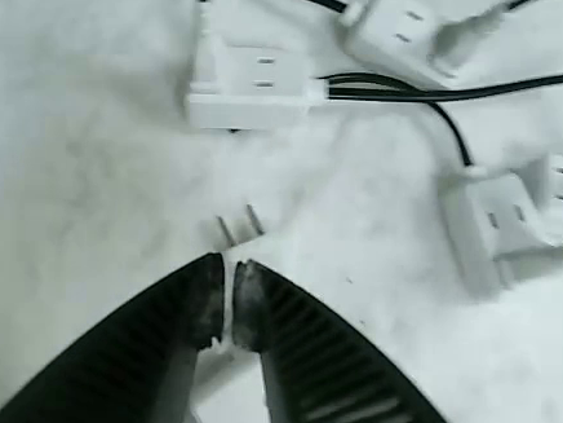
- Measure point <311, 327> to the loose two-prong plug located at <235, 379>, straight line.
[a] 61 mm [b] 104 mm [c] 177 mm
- b
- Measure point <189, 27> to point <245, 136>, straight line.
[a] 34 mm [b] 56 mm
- b
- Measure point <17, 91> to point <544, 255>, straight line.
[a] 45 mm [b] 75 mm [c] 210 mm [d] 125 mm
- c
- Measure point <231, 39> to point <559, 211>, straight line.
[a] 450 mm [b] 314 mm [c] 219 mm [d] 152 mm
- d
